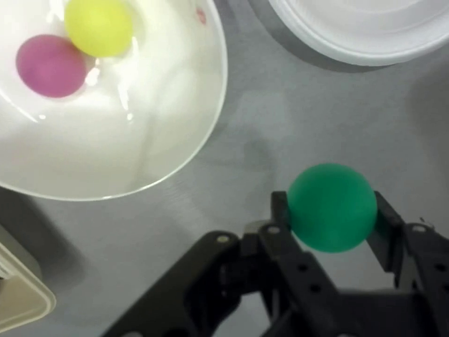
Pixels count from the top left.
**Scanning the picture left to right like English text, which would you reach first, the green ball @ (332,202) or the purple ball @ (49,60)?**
the purple ball

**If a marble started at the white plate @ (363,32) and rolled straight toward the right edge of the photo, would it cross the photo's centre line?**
no

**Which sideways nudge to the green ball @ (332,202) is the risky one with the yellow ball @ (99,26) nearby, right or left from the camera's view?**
left

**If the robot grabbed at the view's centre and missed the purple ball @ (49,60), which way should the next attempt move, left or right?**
left

